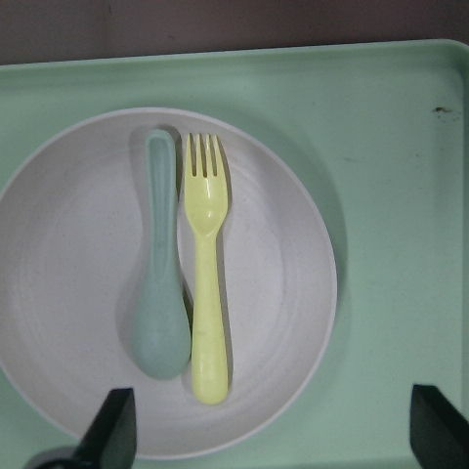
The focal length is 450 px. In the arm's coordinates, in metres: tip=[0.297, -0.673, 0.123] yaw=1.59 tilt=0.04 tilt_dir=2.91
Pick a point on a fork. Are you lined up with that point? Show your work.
Fork: at (205, 176)
Going straight down, the gripper lands at: (254, 314)
Error right in the image ≈ -0.026 m
Error up in the image ≈ 0.085 m
Image right, in the arm's axes = (cos(yaw), sin(yaw)) = (cos(1.59), sin(1.59)) = (-0.019, 1.000)
Image up, in the arm's axes = (-sin(yaw), cos(yaw)) = (-1.000, -0.019)
Move = error right × image right + error up × image up = -0.026 × (-0.019, 1.000) + 0.085 × (-1.000, -0.019) = (-0.085, -0.028) m
Goal = tip + move = (0.297, -0.673) + (-0.085, -0.028) = (0.212, -0.701) m
Distance to move = √((-0.085)² + (-0.028)²) = 0.089 m
Lined up (within 0.02 m)? 0.089 ≥ 0.02, so no
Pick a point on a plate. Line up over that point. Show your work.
Plate: at (63, 246)
Going straight down, the gripper lands at: (254, 314)
Error right in the image ≈ -0.112 m
Error up in the image ≈ 0.045 m
Image right, in the arm's axes = (cos(yaw), sin(yaw)) = (cos(1.59), sin(1.59)) = (-0.019, 1.000)
Image up, in the arm's axes = (-sin(yaw), cos(yaw)) = (-1.000, -0.019)
Move = error right × image right + error up × image up = -0.112 × (-0.019, 1.000) + 0.045 × (-1.000, -0.019) = (-0.043, -0.113) m
Goal = tip + move = (0.297, -0.673) + (-0.043, -0.113) = (0.254, -0.786) m
Distance to move = √((-0.043)² + (-0.113)²) = 0.121 m
Lined up before the move (within 0.02 m)? 0.121 ≥ 0.02, so no
